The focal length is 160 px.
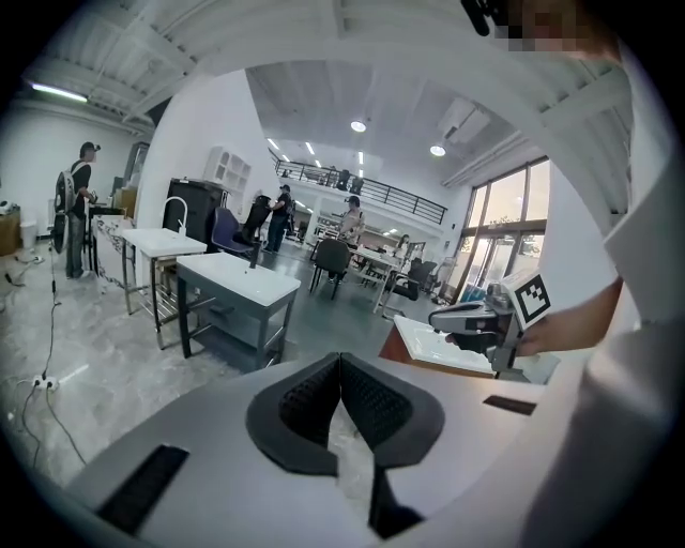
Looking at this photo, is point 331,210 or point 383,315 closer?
point 383,315

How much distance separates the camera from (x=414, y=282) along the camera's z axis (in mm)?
2043

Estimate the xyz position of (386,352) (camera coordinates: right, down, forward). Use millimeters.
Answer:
(303, 494, 932)

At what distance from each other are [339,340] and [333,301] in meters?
0.871

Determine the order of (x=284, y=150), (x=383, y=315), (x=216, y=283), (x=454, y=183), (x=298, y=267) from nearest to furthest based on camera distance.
(x=216, y=283) → (x=383, y=315) → (x=298, y=267) → (x=454, y=183) → (x=284, y=150)

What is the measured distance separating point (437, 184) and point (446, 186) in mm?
446

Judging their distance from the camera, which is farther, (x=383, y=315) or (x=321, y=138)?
(x=321, y=138)

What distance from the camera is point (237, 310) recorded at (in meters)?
1.045

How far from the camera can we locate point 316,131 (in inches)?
192.74

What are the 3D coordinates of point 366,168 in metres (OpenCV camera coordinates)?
(1.114, -4.183, 5.703)

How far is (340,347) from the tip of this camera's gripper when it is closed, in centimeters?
131.8

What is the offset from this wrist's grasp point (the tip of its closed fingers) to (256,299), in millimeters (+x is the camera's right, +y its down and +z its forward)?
(-377, 61, 569)

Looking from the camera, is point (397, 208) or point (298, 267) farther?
point (397, 208)

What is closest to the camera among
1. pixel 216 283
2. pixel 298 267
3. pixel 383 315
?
pixel 216 283

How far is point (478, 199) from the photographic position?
4.298m

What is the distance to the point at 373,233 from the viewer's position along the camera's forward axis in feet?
20.477

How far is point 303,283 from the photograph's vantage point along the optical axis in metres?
2.576

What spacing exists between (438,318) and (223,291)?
858 mm

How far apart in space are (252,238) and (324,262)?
1.268m

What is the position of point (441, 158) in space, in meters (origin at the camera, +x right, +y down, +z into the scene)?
(3.901, -4.365, 4.750)

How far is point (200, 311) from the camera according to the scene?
2.881ft

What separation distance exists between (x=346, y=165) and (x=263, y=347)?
274.60 inches

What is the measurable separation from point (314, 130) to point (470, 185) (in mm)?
6268

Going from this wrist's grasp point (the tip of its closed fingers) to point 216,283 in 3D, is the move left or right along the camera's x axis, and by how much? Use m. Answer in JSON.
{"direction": "left", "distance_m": 0.610}

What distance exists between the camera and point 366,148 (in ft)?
16.926

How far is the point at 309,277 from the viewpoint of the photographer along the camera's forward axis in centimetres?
295.4

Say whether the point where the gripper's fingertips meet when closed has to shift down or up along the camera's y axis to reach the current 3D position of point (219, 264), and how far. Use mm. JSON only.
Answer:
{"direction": "up", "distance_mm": 110}
